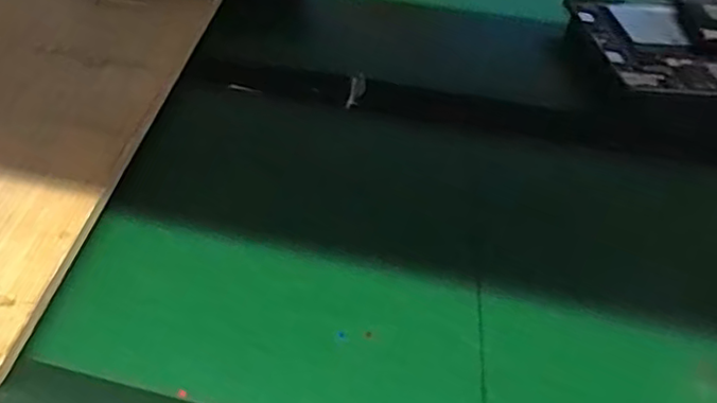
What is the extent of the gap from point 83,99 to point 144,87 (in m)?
0.052

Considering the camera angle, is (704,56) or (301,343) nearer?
(301,343)

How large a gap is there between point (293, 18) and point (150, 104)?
0.248 metres

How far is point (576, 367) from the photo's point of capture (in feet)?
1.487

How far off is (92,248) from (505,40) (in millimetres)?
512

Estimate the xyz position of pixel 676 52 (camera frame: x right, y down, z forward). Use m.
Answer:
(0.286, -0.143, 0.685)

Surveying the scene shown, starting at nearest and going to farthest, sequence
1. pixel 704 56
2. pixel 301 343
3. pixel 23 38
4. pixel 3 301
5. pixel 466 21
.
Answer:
pixel 3 301 → pixel 301 343 → pixel 23 38 → pixel 704 56 → pixel 466 21

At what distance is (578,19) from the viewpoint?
2.329ft

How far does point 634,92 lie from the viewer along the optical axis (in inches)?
24.80

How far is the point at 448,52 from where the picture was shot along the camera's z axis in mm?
767

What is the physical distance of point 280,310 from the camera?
0.438 meters

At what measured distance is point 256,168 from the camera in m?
0.611

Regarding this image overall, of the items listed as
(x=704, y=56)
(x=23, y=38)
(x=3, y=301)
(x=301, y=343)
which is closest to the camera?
(x=3, y=301)

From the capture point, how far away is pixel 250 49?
28.00 inches

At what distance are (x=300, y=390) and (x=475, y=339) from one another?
0.115 metres

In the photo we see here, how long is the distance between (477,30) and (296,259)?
404 millimetres

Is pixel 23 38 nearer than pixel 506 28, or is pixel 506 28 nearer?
pixel 23 38

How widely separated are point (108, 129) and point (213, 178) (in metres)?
0.126

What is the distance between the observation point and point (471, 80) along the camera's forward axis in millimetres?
779

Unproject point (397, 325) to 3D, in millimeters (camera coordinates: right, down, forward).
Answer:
(20, 76, 445)

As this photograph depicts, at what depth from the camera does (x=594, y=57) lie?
2.230 feet

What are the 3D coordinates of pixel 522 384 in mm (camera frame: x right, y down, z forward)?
(90, 104, 436)

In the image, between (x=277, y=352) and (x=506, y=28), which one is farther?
(x=506, y=28)
